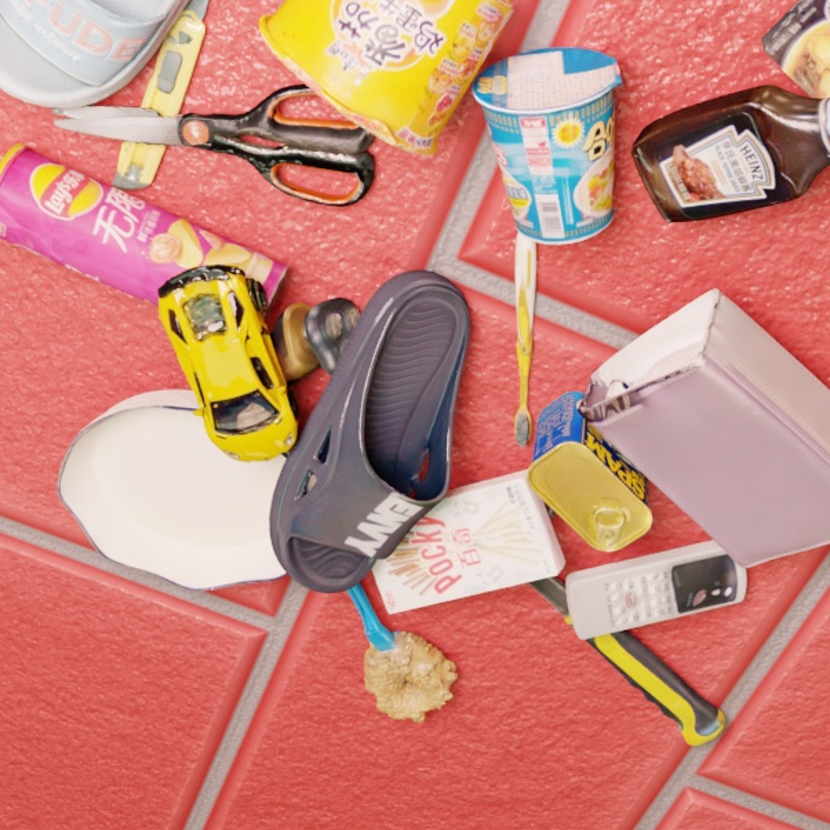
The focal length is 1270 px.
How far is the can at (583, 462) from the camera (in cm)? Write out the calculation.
Endpoints: (540, 413), (635, 541)
True size ≈ 12.3 cm
Size in the image = √((635 - 540)² + (541 - 413)²) = 159 px
Distance = focal length × true size / size in the image = 1270 × 12.3 / 159 = 98.2 cm
